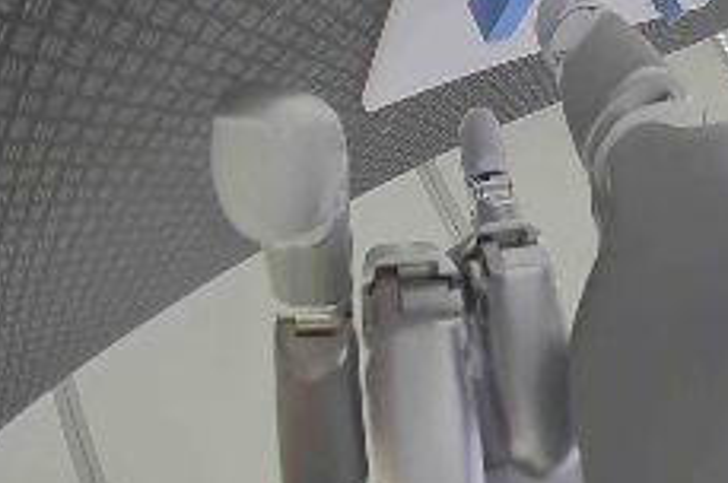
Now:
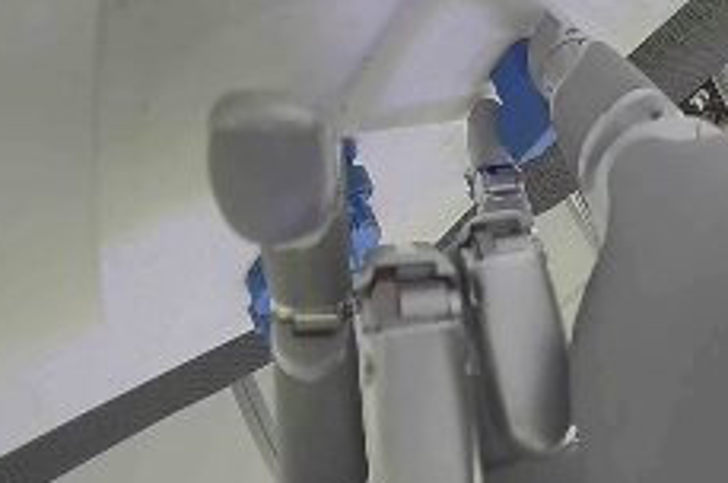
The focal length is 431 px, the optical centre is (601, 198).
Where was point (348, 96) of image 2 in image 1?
out of view
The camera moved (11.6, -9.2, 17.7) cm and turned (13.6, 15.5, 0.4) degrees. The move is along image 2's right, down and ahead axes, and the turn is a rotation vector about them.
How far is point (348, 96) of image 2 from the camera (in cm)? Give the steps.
In image 1: out of view, so can't triangulate
Depth ≈ 9.9 cm
